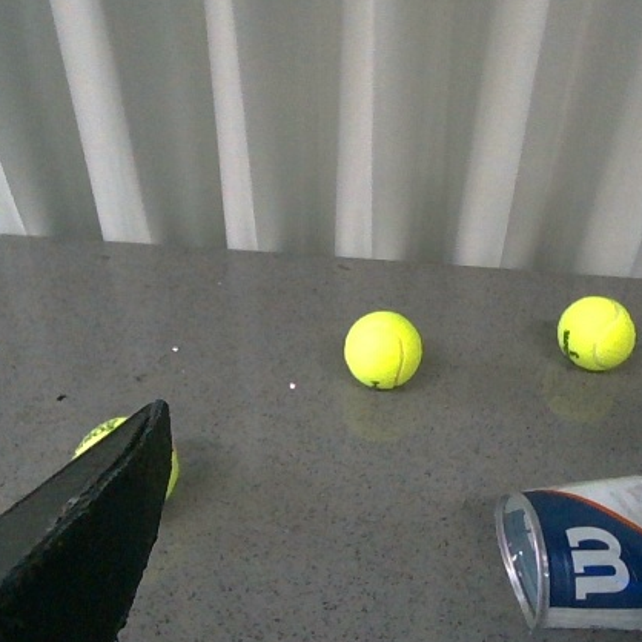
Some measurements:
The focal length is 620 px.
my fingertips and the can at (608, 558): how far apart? 11.7 in
